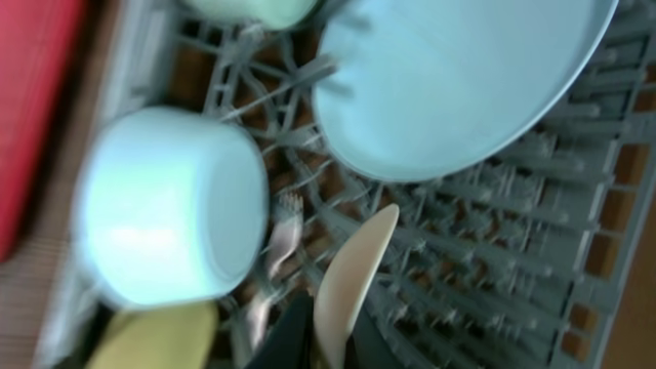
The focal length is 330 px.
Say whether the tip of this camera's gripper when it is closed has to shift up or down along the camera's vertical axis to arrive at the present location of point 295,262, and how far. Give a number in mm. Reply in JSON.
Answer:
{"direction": "down", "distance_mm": 39}

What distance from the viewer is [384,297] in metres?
0.344

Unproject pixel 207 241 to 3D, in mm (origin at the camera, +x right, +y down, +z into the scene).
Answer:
(-57, 28, 161)

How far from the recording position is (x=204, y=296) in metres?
0.175

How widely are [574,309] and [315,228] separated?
332 millimetres

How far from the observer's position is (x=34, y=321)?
245 millimetres

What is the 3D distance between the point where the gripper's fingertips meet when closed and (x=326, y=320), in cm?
1.6

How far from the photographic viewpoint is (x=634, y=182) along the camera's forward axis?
36.2cm

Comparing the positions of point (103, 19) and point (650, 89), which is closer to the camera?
point (103, 19)

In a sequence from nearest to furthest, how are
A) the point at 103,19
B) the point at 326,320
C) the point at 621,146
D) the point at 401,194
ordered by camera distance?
the point at 326,320 → the point at 103,19 → the point at 401,194 → the point at 621,146

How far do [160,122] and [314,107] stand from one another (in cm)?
11.9

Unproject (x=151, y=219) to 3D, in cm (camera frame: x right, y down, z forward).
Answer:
(-7.8, 1.6, 14.9)

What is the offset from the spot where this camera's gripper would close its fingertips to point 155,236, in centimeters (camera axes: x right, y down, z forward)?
(-7.7, -1.1, 5.5)

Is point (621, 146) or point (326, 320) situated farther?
point (621, 146)

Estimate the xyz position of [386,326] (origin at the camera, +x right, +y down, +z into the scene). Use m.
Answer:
(0.065, 0.150, 0.348)

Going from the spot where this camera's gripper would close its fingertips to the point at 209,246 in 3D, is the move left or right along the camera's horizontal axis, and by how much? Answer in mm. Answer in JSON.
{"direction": "left", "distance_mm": 56}

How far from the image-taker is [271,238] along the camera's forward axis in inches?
11.23

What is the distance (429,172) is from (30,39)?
0.276 metres

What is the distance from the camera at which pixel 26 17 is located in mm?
222

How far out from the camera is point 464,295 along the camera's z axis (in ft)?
1.240

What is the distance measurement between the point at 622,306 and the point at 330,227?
1.231 feet

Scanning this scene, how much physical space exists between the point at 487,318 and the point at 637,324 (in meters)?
0.188

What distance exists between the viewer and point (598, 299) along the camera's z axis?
368 millimetres

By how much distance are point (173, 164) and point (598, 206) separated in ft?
1.484

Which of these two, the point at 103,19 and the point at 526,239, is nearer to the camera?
the point at 103,19

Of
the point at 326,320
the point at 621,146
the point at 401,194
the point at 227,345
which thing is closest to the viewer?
the point at 326,320

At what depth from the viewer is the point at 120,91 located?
164mm
